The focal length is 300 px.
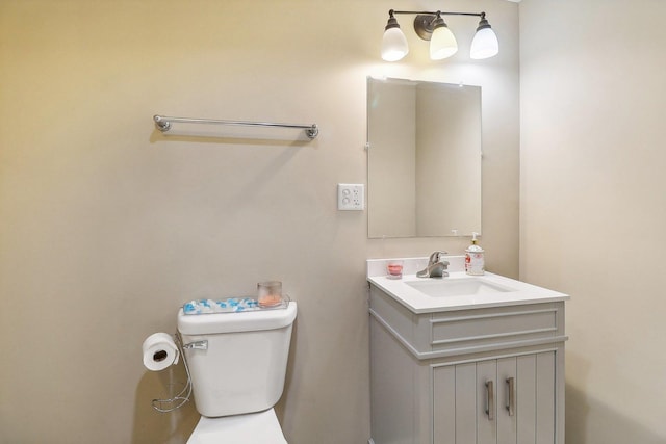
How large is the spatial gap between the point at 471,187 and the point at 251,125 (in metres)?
1.09

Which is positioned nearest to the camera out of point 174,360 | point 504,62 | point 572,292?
point 174,360

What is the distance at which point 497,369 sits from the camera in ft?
3.29

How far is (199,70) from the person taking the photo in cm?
125

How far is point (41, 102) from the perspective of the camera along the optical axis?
116cm

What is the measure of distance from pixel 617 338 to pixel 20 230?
90.1 inches

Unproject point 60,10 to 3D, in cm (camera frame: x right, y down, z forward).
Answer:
(-105, -81, 117)

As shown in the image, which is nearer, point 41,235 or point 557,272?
point 41,235

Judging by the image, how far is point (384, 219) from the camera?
142 cm

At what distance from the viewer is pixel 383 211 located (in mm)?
1418

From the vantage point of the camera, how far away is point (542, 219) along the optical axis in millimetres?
1440

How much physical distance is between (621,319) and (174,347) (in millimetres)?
1644

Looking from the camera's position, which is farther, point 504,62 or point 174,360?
point 504,62

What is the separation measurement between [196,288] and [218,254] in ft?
0.54

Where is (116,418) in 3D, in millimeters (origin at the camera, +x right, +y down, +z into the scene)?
(-869, 788, 1216)

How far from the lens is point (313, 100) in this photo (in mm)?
1334

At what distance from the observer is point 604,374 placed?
1.17 meters

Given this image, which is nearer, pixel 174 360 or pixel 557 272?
pixel 174 360

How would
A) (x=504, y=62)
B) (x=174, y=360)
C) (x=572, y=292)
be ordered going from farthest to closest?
(x=504, y=62) > (x=572, y=292) > (x=174, y=360)

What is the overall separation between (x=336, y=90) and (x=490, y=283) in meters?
1.08

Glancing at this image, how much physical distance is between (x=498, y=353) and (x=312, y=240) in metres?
0.81

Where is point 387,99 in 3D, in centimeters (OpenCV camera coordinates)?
(25, -57, 142)

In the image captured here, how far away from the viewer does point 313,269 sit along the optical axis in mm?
1352
